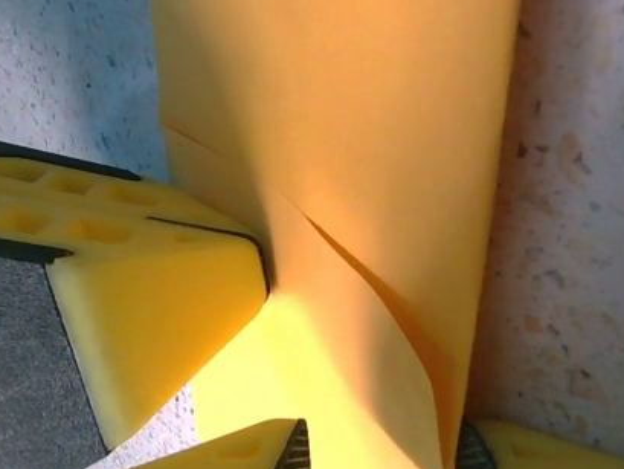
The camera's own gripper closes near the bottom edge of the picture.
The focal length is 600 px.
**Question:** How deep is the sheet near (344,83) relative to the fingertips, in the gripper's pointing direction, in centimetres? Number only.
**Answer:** 2.3

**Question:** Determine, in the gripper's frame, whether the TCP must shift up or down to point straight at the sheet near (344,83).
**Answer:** up

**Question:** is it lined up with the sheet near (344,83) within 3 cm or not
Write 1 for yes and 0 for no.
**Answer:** 0

